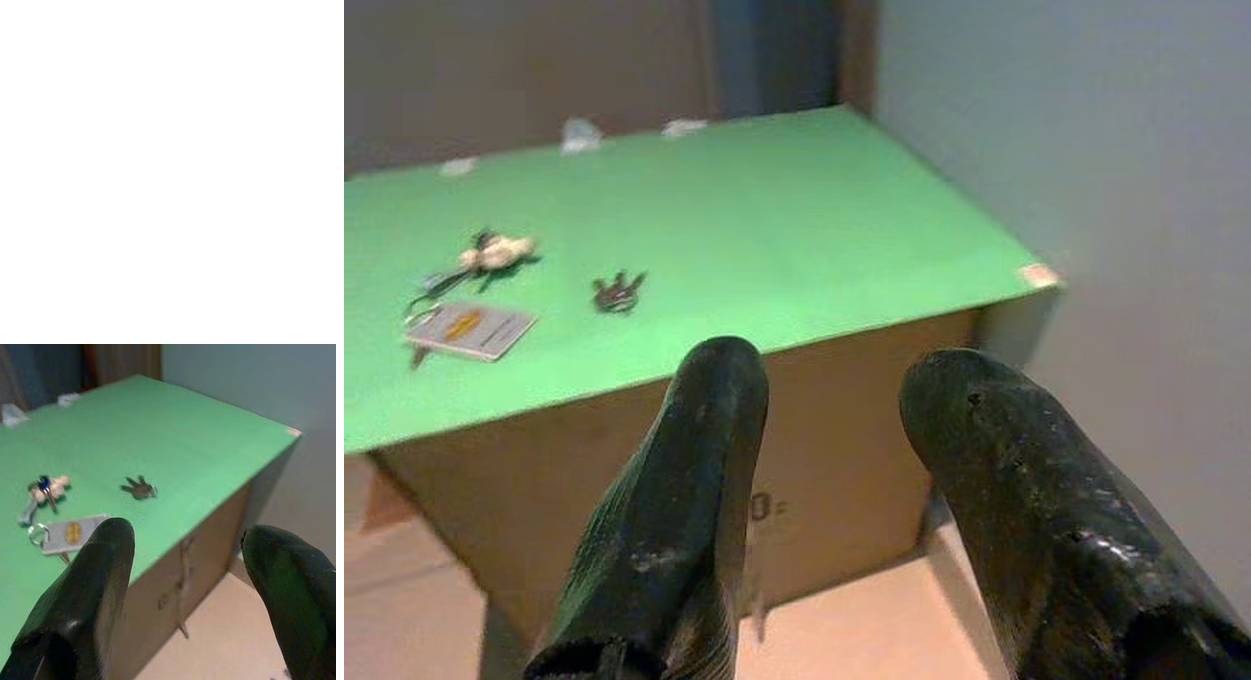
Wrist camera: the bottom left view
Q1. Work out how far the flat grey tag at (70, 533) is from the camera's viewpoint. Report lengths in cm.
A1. 35.4

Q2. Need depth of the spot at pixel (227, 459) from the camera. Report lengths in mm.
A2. 475

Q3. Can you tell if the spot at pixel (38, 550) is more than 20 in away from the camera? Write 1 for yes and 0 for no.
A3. 0

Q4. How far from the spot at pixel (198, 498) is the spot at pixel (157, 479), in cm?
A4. 7.4

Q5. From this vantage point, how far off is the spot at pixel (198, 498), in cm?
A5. 40.4

